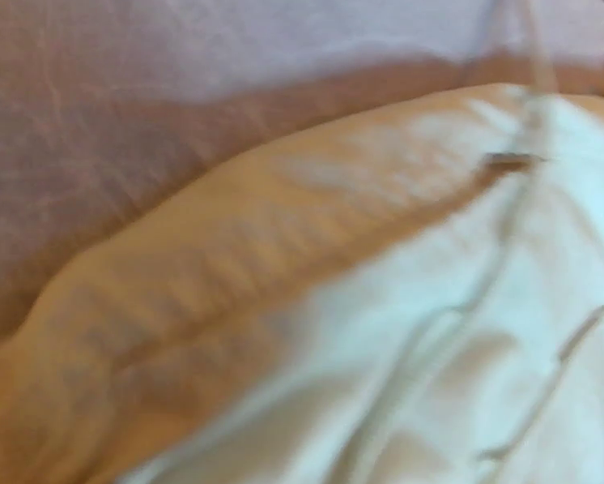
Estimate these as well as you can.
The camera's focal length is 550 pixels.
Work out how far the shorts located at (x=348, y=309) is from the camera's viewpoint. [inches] 5.0 in
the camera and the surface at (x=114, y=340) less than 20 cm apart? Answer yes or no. yes
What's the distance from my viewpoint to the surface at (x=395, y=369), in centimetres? 14.4 cm
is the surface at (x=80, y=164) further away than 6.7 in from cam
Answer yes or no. no
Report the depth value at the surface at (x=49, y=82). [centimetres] 9.0 cm
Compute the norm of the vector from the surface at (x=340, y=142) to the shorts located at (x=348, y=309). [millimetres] 40 mm
